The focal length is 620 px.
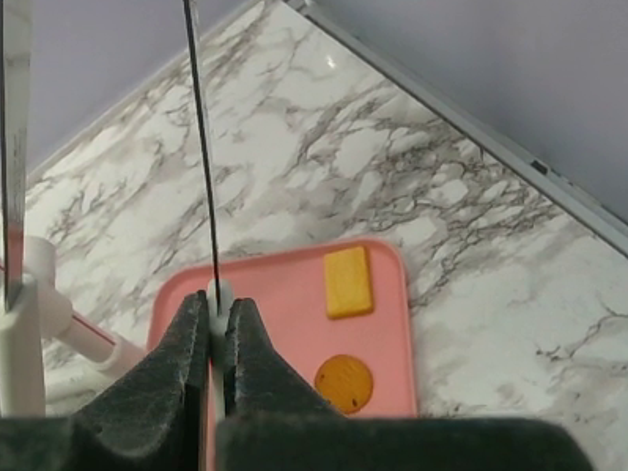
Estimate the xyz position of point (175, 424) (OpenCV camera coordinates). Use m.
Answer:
(-0.018, 0.024, 0.076)

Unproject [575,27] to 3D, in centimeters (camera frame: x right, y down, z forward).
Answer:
(16.0, -12.8, 39.5)

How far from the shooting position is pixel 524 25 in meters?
0.437

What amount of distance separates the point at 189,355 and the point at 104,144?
63.8cm

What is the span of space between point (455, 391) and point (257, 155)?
294mm

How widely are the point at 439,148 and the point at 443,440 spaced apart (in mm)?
515

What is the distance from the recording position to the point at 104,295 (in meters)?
0.576

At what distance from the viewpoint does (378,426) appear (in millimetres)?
35

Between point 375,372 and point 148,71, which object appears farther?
point 148,71

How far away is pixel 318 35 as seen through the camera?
2.158ft

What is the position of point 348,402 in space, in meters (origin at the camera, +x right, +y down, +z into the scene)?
(0.023, 0.118, 0.440)

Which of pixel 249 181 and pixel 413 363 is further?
pixel 249 181

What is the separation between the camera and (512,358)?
0.429 m

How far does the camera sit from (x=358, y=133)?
0.573 meters

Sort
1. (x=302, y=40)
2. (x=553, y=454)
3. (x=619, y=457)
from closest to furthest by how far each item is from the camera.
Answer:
(x=553, y=454)
(x=619, y=457)
(x=302, y=40)

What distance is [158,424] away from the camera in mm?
77

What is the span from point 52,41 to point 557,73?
0.505 metres

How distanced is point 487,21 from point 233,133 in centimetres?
26.7

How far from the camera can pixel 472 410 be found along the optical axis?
420 millimetres

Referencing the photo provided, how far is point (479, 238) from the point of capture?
48.1 centimetres

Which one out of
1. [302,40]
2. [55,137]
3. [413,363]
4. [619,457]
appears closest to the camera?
[619,457]

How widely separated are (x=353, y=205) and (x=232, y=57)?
0.265 metres

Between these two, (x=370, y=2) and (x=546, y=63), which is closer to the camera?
(x=546, y=63)
